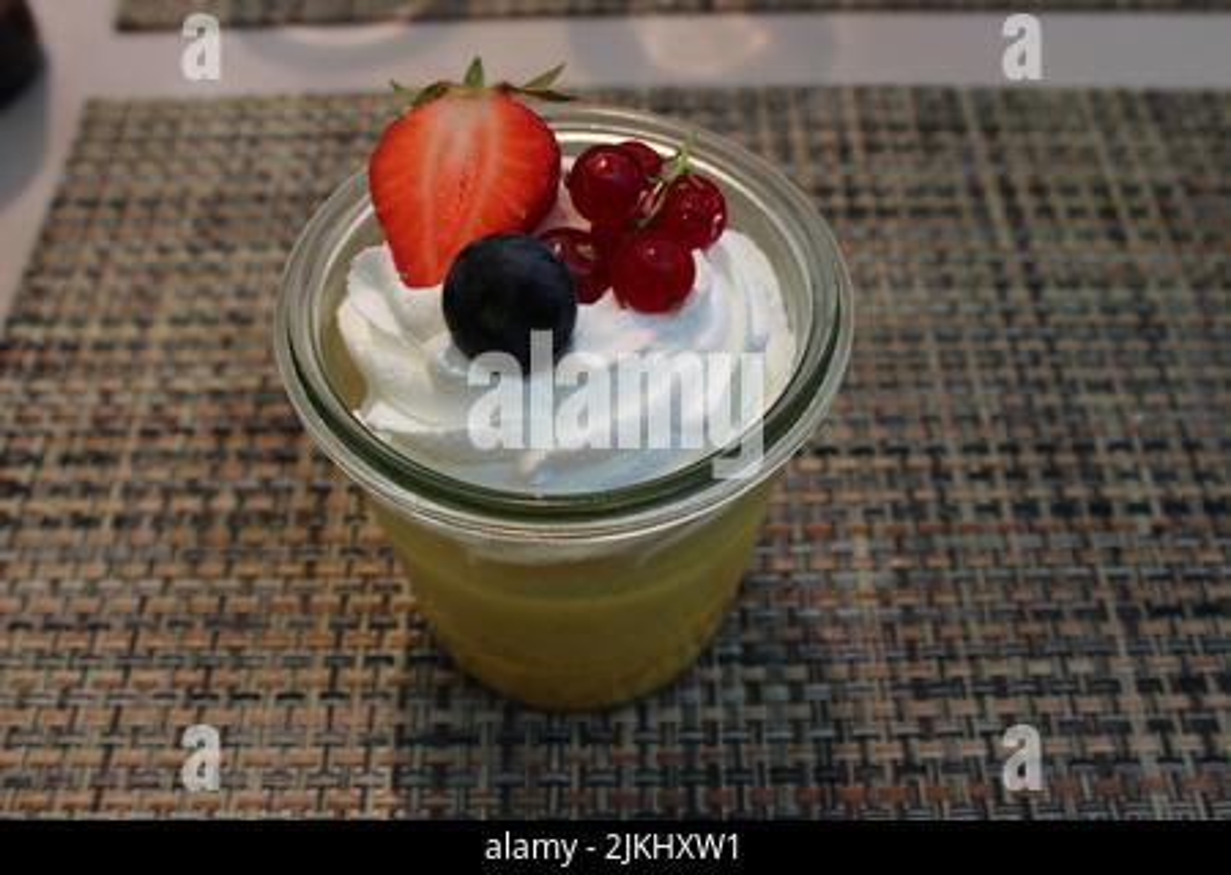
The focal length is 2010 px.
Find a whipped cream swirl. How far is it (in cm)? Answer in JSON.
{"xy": [600, 337], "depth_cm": 24.7}
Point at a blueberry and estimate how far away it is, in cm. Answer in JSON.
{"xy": [507, 296], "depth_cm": 23.4}
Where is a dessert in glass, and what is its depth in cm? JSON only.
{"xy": [603, 299], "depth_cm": 25.0}
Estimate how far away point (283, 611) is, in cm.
29.4
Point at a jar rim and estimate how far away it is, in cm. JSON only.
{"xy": [603, 504], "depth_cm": 23.7}
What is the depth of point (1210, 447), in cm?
31.2
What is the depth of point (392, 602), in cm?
29.7
